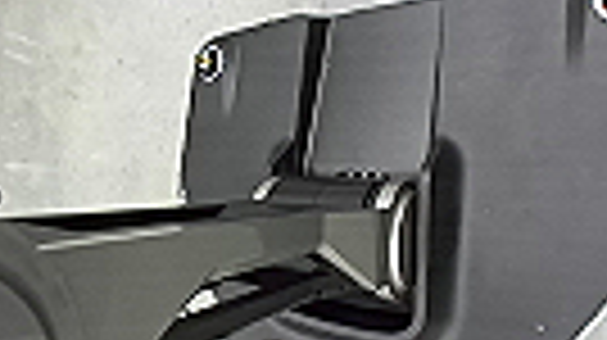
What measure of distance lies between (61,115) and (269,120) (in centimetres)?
115.6

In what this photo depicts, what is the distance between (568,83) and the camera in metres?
0.377

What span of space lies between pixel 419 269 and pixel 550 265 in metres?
0.120

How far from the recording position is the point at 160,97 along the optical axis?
1164mm

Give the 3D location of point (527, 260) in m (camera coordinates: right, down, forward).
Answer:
(0.214, 0.087, 0.376)

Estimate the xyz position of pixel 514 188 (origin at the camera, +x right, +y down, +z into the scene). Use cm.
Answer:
(20.7, 1.8, 38.9)

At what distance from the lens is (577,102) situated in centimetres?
37.1

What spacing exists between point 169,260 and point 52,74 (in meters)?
1.554

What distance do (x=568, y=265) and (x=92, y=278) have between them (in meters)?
0.379

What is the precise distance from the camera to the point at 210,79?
2.194 feet

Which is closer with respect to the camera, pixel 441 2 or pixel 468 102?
pixel 468 102

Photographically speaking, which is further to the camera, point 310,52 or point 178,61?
point 178,61

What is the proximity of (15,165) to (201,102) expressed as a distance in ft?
4.355

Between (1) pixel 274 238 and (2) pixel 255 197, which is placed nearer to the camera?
(1) pixel 274 238

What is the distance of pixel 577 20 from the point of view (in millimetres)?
379

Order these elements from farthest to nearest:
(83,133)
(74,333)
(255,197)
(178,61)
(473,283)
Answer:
(83,133) > (178,61) > (255,197) > (473,283) > (74,333)

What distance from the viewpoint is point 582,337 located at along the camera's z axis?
34.6cm

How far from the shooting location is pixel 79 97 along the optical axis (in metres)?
1.388

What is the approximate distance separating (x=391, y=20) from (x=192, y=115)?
0.350 m

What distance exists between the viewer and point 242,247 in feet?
0.794

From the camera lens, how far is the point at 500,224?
39.1 centimetres

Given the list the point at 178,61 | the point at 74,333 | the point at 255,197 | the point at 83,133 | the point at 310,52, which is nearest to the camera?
the point at 74,333

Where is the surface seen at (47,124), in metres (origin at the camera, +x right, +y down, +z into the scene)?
(-0.892, -0.158, 1.497)
